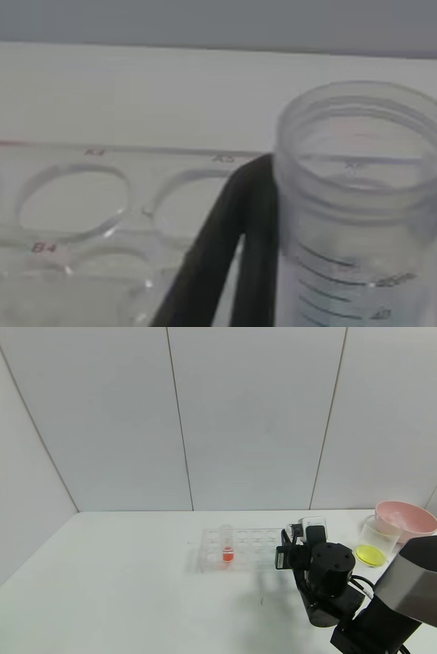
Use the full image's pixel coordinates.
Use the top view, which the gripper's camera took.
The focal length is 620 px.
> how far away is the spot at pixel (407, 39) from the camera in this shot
Roughly 33.8 centimetres.
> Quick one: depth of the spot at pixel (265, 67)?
Around 34.9 centimetres.
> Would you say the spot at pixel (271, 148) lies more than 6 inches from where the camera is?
Yes
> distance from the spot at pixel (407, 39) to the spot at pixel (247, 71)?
Close to 9.0 centimetres.
